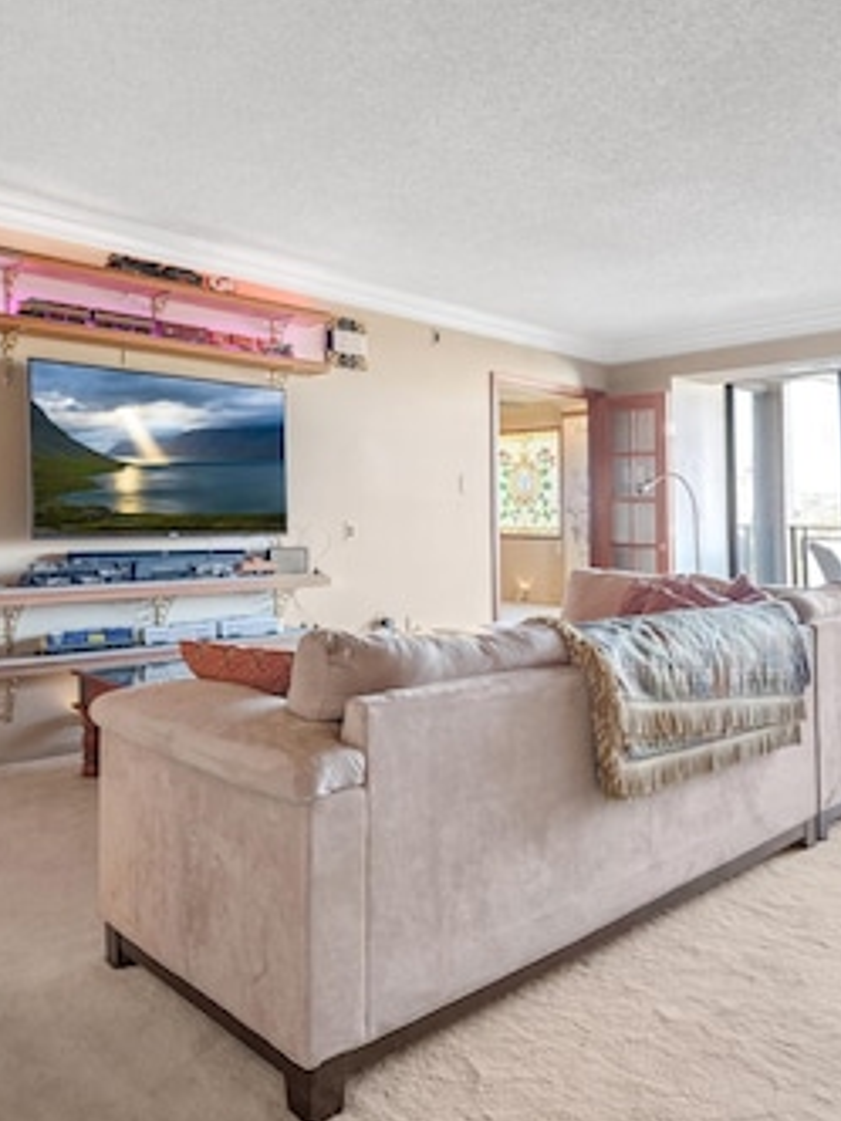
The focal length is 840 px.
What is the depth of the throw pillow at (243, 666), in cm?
202.1
